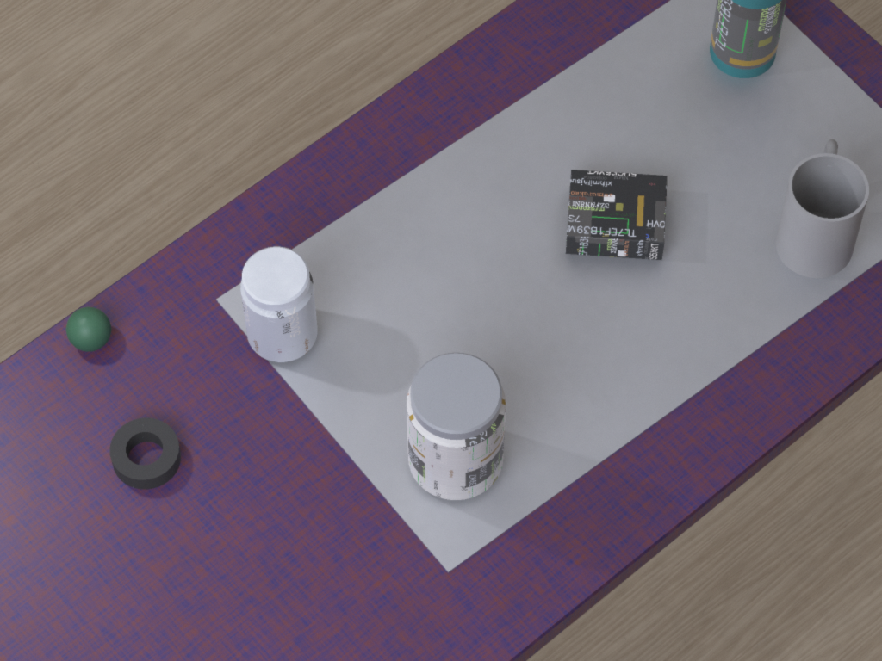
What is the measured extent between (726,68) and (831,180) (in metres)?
0.18

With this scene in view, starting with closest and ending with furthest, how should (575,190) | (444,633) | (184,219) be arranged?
(444,633) → (575,190) → (184,219)

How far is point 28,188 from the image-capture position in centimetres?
337.8

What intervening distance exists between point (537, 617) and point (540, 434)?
170 mm

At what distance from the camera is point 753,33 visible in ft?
7.58

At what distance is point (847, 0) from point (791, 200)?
4.598 ft

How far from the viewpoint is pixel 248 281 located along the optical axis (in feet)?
7.03

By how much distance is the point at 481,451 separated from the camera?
6.838ft

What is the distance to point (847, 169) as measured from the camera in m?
2.22

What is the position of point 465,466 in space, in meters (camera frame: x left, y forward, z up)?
(-0.020, 2.097, -0.113)

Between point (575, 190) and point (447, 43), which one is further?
point (447, 43)

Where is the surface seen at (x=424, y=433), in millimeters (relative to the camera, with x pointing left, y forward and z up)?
(14, 2070, -84)

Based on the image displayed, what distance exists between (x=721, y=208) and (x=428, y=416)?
1.328ft

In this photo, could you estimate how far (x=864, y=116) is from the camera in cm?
235.0

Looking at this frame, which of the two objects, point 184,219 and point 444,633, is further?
point 184,219

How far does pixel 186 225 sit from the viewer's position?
10.990 feet

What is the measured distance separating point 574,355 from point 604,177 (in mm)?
171

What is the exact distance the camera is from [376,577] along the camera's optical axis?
2.13 m

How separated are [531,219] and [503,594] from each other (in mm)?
369

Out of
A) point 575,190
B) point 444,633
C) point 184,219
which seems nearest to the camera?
point 444,633

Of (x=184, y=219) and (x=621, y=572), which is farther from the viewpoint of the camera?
(x=184, y=219)

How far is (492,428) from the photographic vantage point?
207.1 centimetres

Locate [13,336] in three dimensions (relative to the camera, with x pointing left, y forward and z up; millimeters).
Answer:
(553, 3268, -8)
